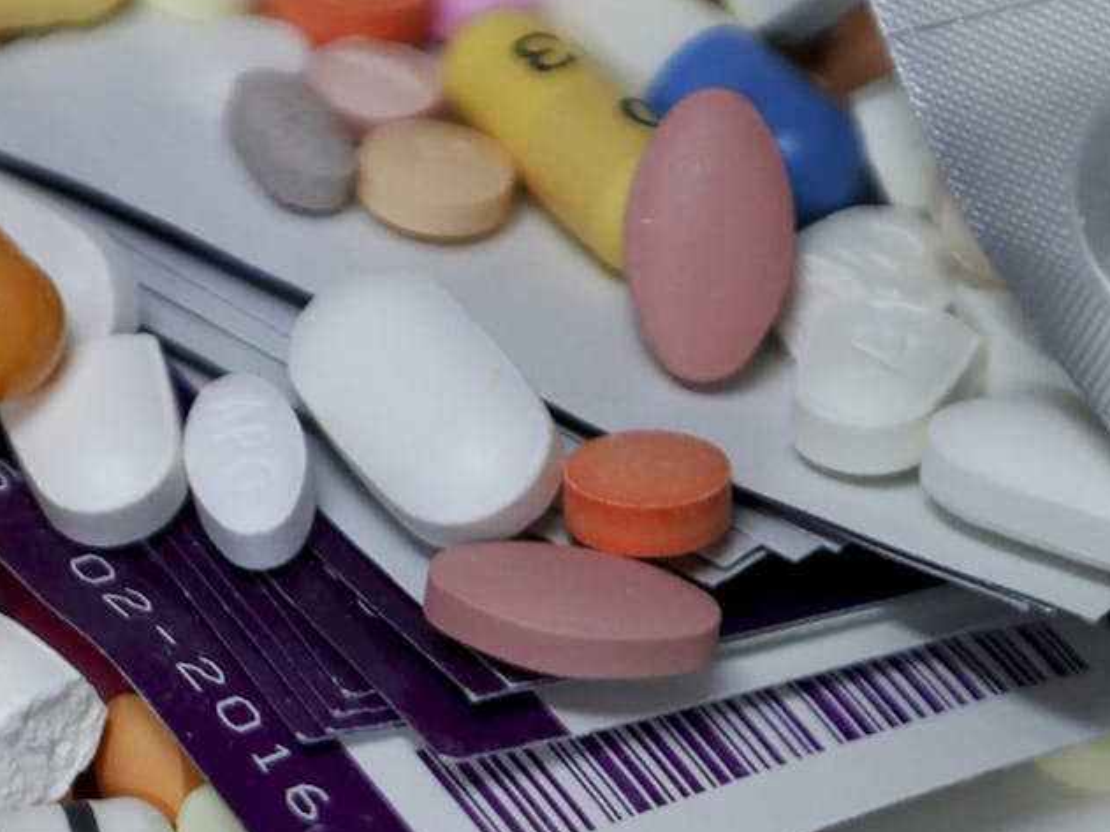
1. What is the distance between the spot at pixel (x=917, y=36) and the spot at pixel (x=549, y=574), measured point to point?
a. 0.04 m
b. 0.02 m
a
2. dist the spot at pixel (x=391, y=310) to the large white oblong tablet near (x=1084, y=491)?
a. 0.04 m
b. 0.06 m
a
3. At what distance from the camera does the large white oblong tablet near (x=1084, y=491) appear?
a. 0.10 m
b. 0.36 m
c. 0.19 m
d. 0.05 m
c
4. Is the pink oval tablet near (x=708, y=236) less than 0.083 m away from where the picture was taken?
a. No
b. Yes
a
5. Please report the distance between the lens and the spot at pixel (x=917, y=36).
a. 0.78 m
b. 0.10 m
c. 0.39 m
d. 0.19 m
d
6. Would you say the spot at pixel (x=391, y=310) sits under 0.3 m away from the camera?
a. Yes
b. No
a
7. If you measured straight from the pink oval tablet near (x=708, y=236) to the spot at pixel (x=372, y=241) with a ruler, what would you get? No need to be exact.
0.02 m
